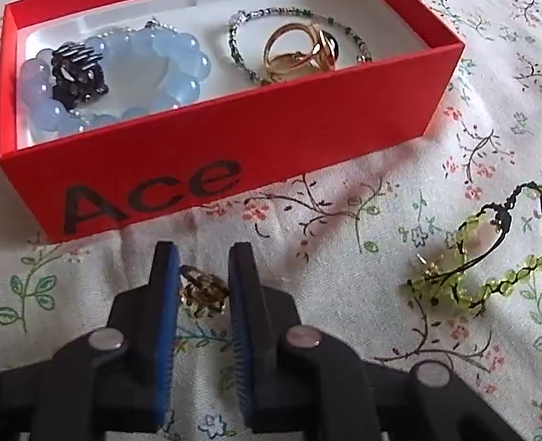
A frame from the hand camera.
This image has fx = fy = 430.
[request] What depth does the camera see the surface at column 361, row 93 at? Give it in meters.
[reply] 0.149 m
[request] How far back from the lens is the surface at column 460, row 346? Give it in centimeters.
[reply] 14.9 cm
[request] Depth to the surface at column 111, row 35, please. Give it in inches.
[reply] 6.3 in
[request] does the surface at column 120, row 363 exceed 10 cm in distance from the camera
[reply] no
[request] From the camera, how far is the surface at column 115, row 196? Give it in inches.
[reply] 5.6 in
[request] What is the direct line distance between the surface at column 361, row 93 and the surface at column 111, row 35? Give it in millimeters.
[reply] 106 mm
